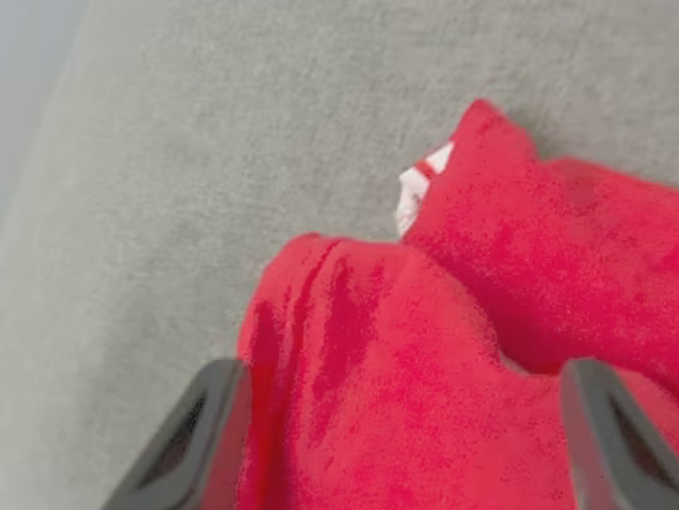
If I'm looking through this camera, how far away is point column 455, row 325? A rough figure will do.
Estimated at 17 centimeters.
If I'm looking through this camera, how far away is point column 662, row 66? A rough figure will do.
Estimated at 17 centimeters.
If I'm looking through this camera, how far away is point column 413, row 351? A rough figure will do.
Estimated at 17 centimeters.
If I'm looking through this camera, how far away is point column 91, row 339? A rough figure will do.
Estimated at 36 centimeters.
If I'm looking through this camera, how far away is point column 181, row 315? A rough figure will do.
Estimated at 30 centimeters.
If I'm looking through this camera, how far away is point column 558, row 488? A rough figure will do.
Estimated at 14 centimeters.
